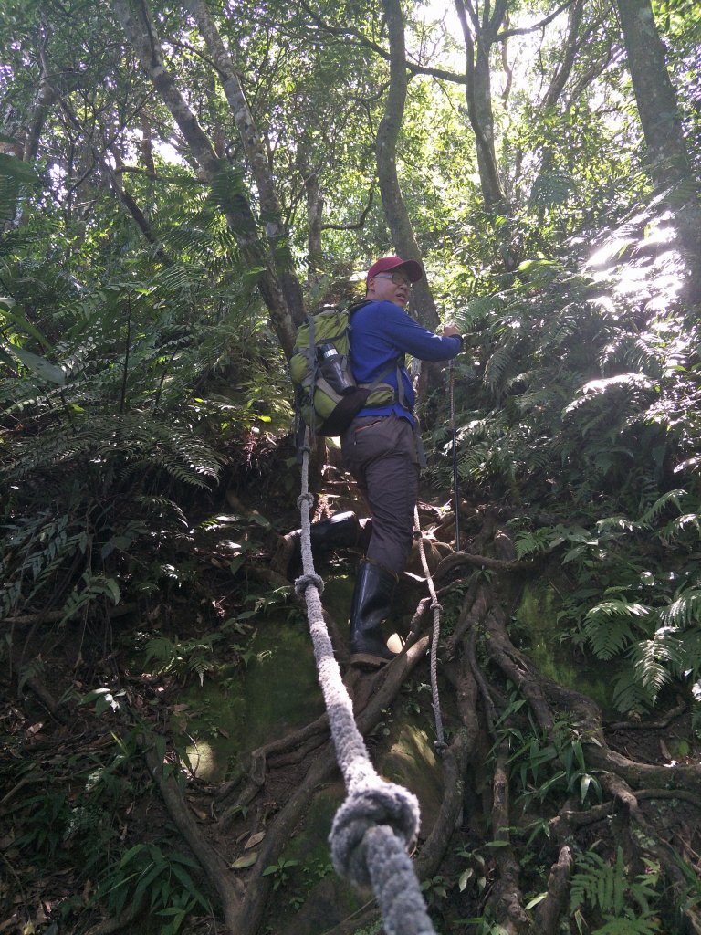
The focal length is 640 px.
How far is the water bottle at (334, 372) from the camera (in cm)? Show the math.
Opposite edges: (324, 343), (344, 395)
Physical size ≈ 42.2 cm
Size in pixels = √((344 - 324)² + (395 - 343)²) = 56 px
Depth = focal length × physical size / size in pixels = 640 × 42.2 / 56 = 482.3 cm
